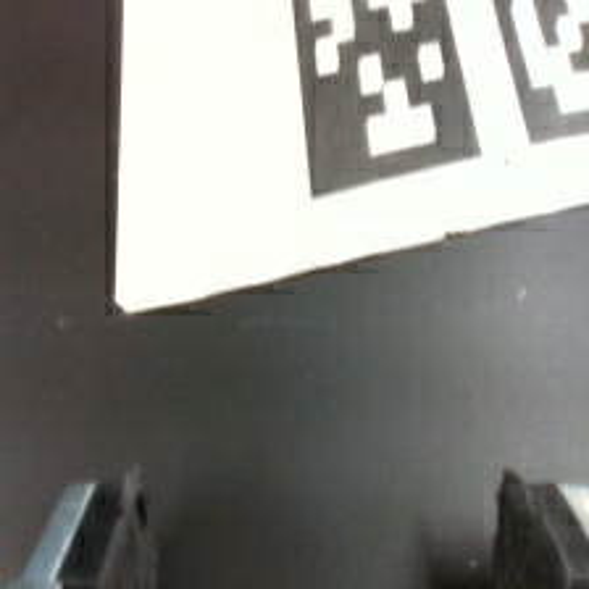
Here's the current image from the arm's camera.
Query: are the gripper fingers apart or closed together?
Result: apart
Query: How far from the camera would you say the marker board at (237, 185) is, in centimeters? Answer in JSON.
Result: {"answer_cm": 11.3}
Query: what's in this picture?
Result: a white sheet or board with black and white square markers lies on a dark surface, with two gripper fingers showing at the bottom corners.
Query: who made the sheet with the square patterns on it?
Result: i can't tell from the photo who made it.
